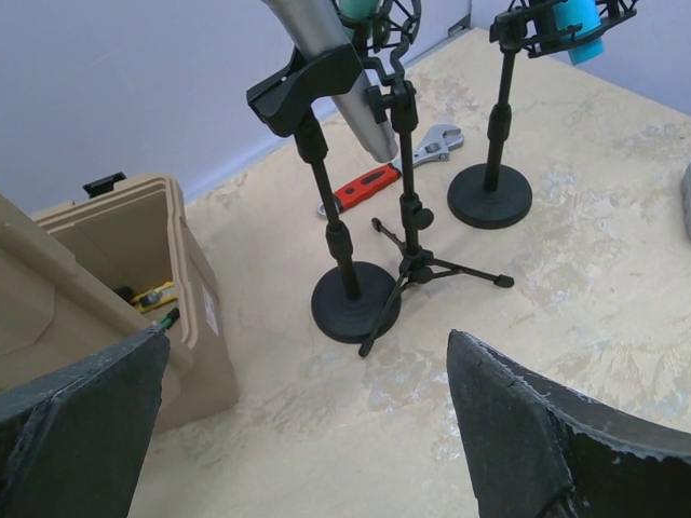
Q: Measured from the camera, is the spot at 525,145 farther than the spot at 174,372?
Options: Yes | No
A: Yes
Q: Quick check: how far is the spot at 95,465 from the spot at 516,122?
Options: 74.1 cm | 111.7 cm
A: 74.1 cm
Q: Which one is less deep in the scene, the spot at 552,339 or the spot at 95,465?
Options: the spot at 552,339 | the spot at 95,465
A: the spot at 95,465
